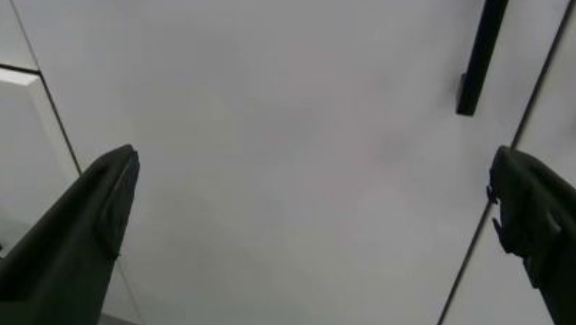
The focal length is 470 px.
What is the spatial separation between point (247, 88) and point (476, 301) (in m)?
0.292

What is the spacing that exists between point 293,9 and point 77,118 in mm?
230

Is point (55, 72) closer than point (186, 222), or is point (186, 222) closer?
point (55, 72)

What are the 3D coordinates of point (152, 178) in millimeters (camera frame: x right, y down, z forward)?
(-128, 15, 435)

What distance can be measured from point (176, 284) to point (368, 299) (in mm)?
230

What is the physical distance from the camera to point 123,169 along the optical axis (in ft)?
0.360

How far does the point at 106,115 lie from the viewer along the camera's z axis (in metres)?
0.398

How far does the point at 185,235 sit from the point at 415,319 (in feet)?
0.838

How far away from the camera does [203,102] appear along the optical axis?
0.360 metres

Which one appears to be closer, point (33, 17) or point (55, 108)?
point (33, 17)

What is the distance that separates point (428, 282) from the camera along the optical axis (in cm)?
43.3

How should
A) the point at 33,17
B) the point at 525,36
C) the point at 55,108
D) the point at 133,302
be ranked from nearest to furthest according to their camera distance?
the point at 525,36 < the point at 33,17 < the point at 55,108 < the point at 133,302

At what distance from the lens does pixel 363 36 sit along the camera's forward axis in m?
0.291

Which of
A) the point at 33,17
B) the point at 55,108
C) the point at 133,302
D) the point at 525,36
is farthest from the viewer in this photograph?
the point at 133,302

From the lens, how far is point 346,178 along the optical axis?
1.227 feet

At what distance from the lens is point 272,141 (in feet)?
1.206

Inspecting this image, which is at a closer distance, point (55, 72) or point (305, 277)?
point (55, 72)

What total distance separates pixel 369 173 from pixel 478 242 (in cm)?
11.2

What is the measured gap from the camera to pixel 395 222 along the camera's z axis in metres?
0.392

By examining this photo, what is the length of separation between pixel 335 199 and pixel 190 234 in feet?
0.559

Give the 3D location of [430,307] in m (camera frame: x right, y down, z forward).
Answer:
(0.142, 0.144, 0.458)

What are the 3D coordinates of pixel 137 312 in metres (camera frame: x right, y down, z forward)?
(-0.207, 0.207, 0.632)

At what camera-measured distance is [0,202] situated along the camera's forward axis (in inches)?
21.18
